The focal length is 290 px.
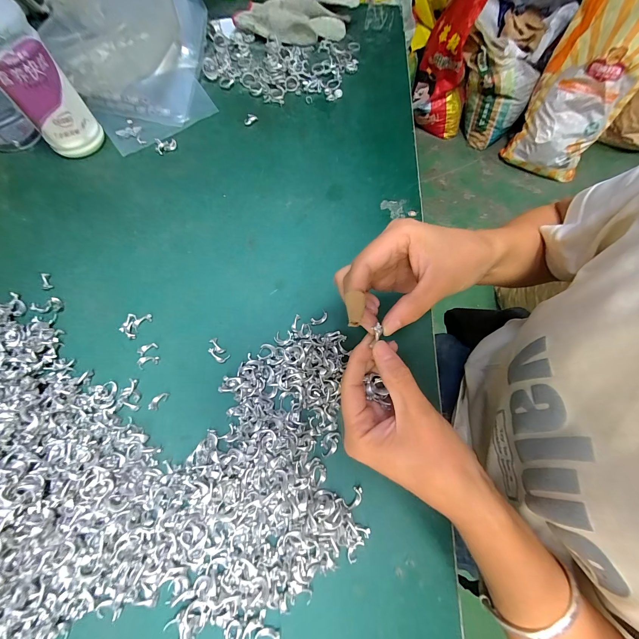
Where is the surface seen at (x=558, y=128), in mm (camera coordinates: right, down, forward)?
(1043, -834, 1255)

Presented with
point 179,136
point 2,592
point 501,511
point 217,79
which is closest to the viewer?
point 501,511

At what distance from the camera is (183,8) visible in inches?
17.14

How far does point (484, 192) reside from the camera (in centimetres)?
138.6

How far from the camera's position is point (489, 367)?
0.339m

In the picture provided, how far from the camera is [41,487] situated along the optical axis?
222mm

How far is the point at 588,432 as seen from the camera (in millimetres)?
183

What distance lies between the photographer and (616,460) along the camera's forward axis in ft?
0.551

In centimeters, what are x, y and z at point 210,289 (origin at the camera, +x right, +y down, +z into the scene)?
(-12.2, -3.4, 32.1)

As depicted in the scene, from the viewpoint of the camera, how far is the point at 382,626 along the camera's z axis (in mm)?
224

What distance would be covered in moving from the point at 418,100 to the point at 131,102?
144.7 cm

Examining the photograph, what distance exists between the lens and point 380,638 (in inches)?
8.70

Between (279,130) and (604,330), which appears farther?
(279,130)

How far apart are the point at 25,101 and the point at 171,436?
39.6cm

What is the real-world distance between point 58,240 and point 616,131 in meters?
2.220

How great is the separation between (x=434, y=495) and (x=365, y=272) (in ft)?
0.467

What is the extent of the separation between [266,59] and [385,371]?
0.542 metres

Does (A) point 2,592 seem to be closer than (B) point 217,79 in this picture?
Yes

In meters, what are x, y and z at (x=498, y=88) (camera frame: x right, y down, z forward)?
(0.810, -1.044, 1.297)

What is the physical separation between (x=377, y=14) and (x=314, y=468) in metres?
0.743

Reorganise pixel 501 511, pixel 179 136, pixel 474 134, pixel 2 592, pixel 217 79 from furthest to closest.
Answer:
pixel 474 134 → pixel 217 79 → pixel 179 136 → pixel 2 592 → pixel 501 511

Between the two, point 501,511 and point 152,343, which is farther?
point 152,343

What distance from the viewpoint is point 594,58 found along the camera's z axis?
43.96 inches
